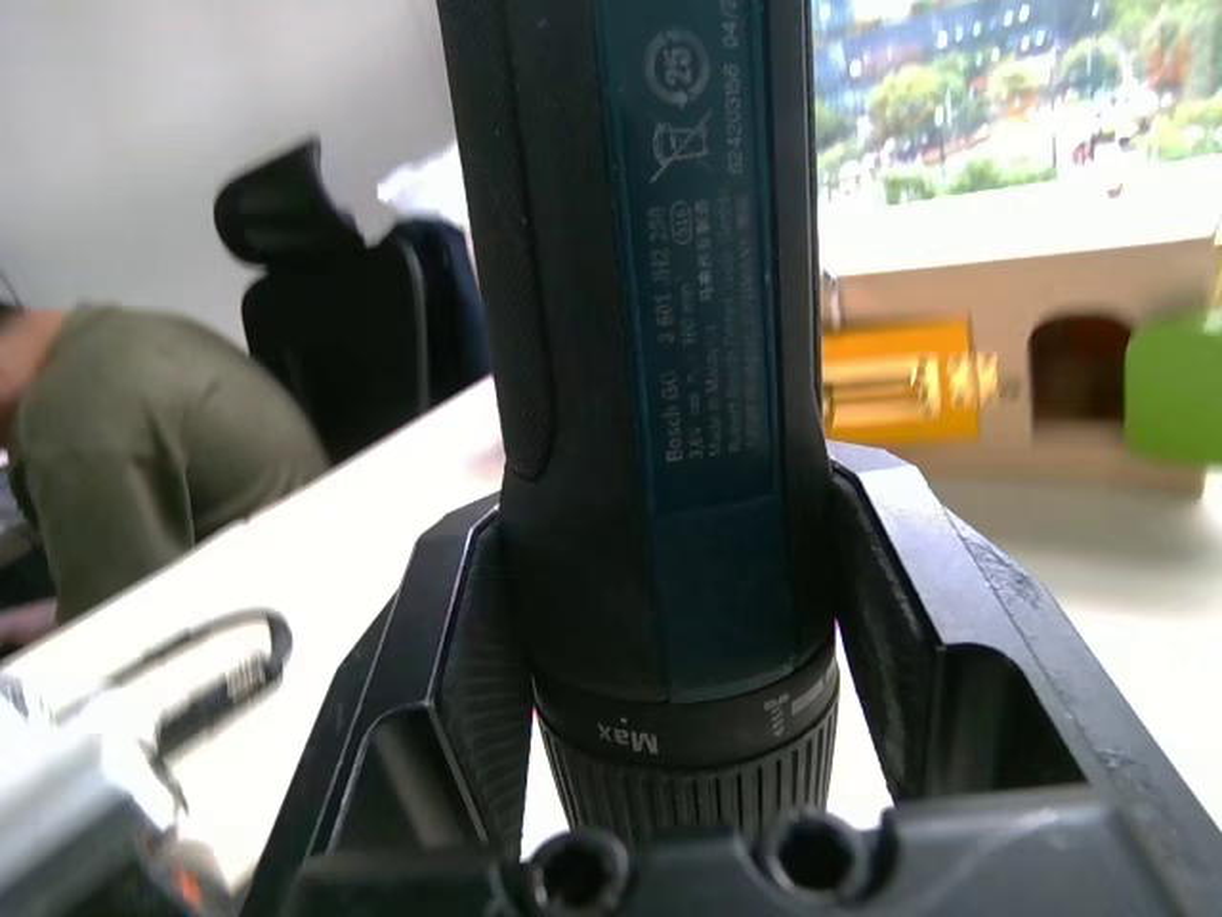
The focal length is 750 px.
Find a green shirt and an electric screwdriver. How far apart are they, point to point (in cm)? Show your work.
Green shirt: pixel (155, 438), depth ≈ 80.4 cm
Electric screwdriver: pixel (634, 132), depth ≈ 6.2 cm
Gap in the image plane ≈ 50.0 cm
Depth gap = 80.4 − 6.2 = 74.2 cm
Straight-line distance = √(gap in the image plane² + depth gap²) = √(50.0² + 74.2²) = 89.5 cm
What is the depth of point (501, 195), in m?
0.066
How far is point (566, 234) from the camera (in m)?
0.065
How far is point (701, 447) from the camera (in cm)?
7.0
